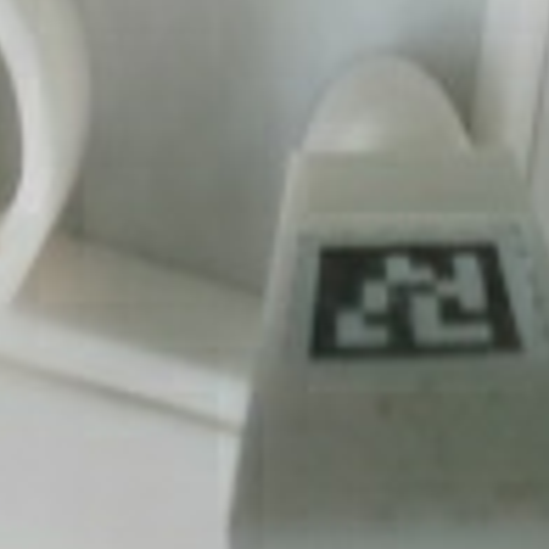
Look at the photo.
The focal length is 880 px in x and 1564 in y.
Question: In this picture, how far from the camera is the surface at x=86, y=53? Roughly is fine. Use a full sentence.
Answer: From the viewpoint of this photo, the surface at x=86, y=53 is 17 centimeters away.

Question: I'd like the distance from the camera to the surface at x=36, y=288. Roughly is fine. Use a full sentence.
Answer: From the viewpoint of this photo, the surface at x=36, y=288 is 15 centimeters away.

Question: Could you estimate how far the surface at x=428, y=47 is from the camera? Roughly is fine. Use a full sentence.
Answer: By my estimate, the surface at x=428, y=47 is 17 centimeters from the camera.

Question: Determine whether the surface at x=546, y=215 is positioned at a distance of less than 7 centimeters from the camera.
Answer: no

